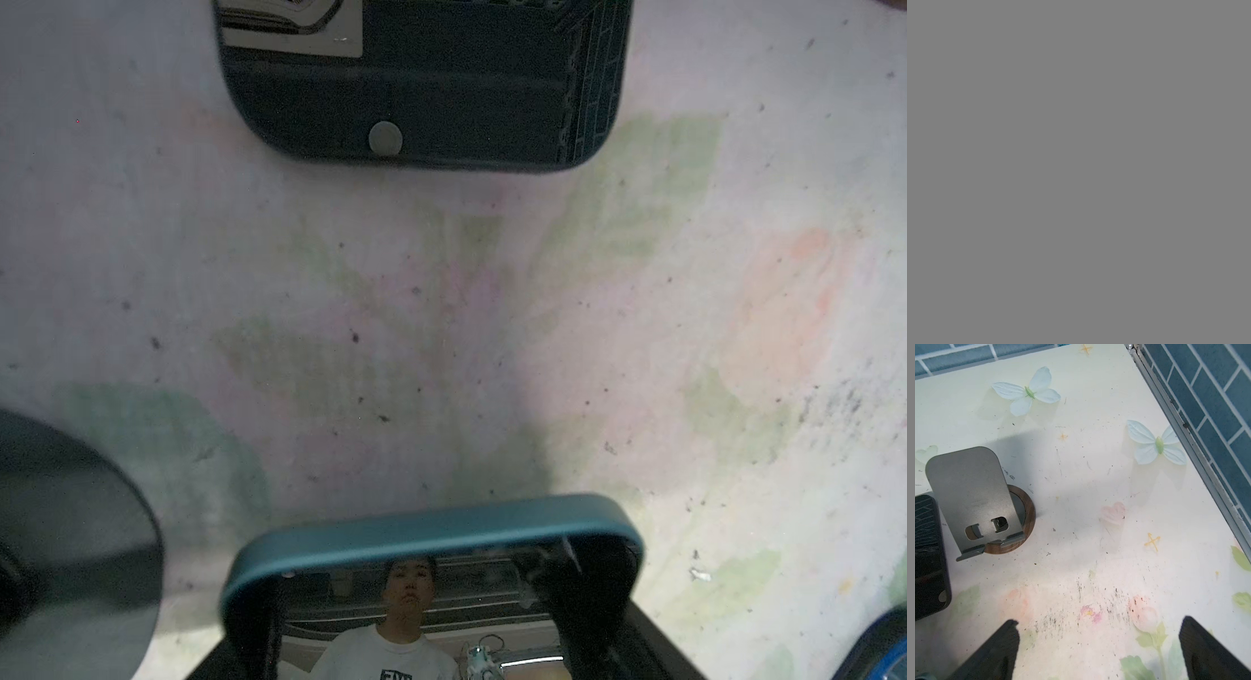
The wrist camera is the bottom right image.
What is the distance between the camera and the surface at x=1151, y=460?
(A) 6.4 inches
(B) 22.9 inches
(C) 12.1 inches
C
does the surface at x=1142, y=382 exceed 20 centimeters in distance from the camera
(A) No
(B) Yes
B
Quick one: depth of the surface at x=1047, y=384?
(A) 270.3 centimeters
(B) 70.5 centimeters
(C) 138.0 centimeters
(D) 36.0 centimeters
D
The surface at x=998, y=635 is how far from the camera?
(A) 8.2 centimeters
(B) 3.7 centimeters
A
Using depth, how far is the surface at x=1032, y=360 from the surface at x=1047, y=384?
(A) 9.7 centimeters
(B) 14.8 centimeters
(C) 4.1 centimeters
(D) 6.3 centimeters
D
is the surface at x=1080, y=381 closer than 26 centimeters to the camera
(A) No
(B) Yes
A
